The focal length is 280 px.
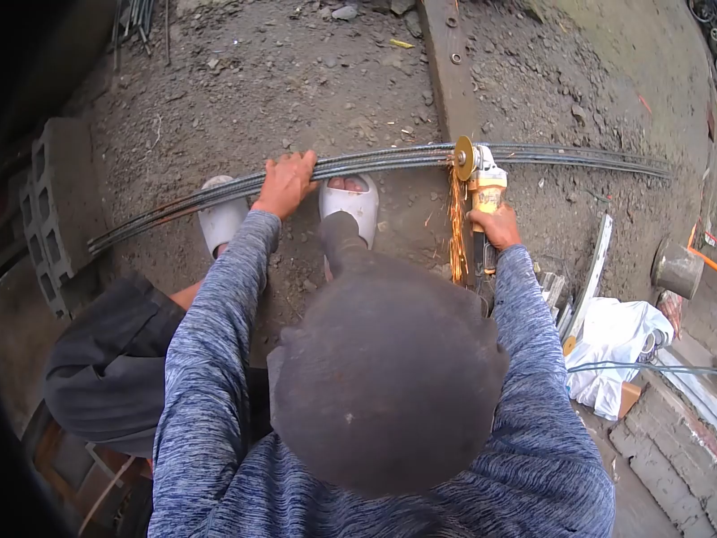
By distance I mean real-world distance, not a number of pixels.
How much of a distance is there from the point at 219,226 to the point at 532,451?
624 mm

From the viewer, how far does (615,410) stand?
0.53m

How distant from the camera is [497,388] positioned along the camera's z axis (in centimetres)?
10.4

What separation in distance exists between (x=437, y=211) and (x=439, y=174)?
0.283 ft

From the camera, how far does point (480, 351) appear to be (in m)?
0.10

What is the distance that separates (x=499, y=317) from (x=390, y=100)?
19.54 inches

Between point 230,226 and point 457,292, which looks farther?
point 230,226

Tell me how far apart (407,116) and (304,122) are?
220 millimetres

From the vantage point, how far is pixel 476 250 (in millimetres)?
515

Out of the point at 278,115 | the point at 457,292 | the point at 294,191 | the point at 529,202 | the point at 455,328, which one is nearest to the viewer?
the point at 455,328

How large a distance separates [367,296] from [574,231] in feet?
3.02

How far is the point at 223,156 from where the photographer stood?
507mm

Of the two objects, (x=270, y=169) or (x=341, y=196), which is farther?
(x=341, y=196)

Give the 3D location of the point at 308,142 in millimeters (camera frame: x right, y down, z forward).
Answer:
(-112, -264, 530)

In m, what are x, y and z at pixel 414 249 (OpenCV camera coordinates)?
(0.130, -0.044, 0.630)

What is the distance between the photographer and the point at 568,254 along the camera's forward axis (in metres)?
0.72

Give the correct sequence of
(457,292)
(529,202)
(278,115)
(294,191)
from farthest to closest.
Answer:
1. (529,202)
2. (278,115)
3. (294,191)
4. (457,292)

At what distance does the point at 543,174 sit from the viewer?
0.61 meters

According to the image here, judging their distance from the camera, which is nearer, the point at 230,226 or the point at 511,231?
the point at 511,231

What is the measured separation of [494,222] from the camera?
17.74 inches

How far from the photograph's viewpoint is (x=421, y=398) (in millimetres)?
89

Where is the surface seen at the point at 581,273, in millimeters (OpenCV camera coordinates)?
(801, 16, 758)

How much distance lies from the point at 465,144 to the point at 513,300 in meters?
0.29
